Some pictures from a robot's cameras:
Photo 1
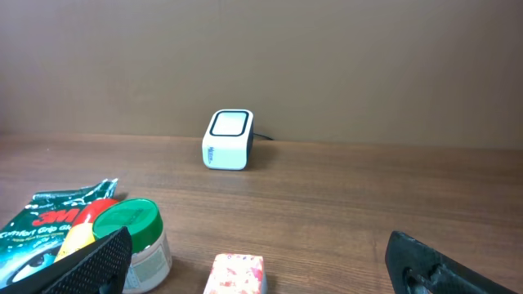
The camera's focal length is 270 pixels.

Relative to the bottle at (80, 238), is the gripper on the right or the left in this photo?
Right
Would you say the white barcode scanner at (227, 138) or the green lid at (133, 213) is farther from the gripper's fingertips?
The white barcode scanner
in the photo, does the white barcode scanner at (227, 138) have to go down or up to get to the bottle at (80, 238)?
Down
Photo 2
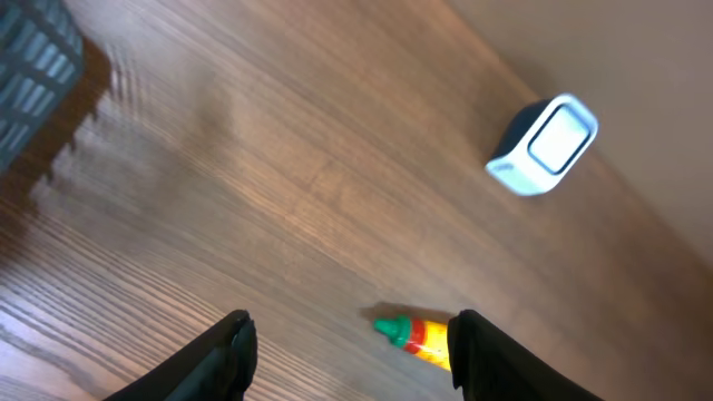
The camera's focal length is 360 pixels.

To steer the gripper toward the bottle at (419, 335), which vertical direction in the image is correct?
Down
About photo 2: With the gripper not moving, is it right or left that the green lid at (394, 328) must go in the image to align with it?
Left
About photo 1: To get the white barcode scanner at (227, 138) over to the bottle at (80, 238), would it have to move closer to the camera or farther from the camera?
Closer
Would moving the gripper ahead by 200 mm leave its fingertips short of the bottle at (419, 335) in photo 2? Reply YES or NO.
YES
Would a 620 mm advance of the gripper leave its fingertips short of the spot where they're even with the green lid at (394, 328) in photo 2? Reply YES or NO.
NO
